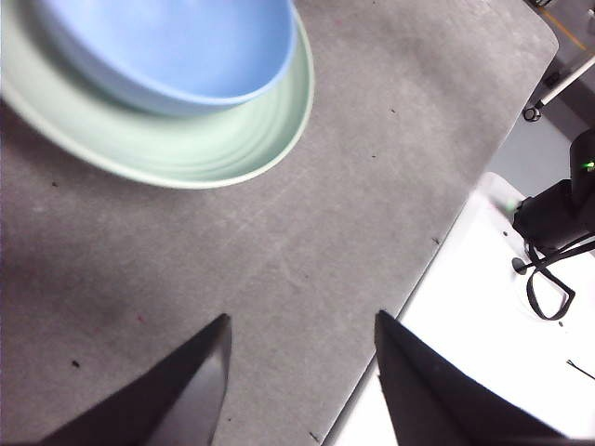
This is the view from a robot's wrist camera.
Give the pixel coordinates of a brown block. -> brown block not visible
